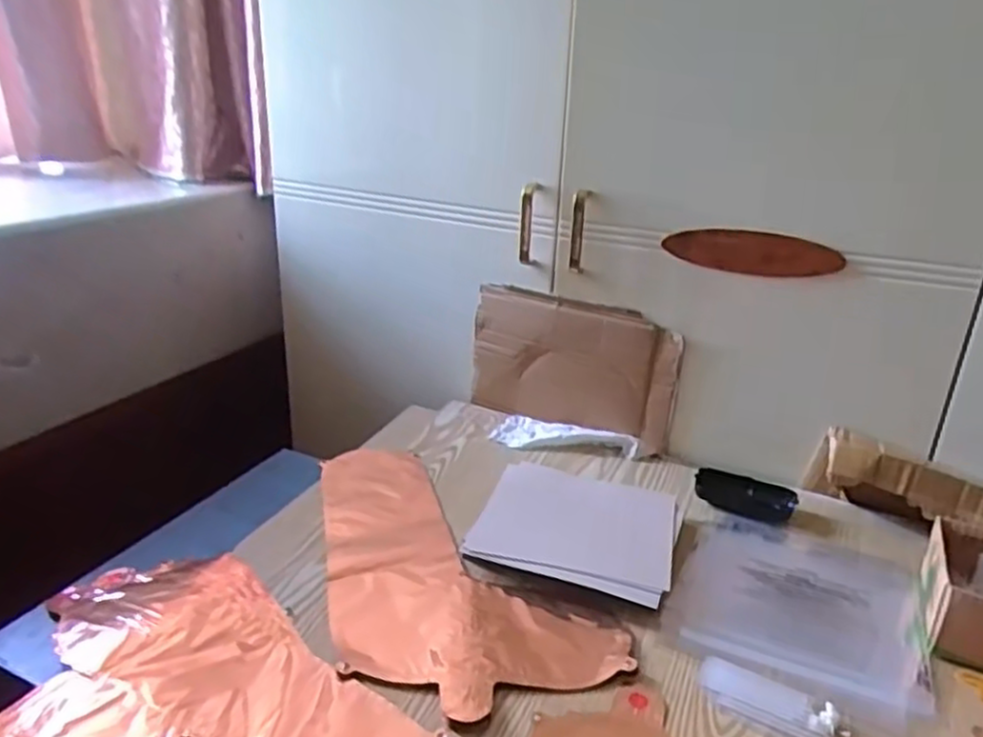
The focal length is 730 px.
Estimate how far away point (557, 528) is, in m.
0.73
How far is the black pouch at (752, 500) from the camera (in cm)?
85.3
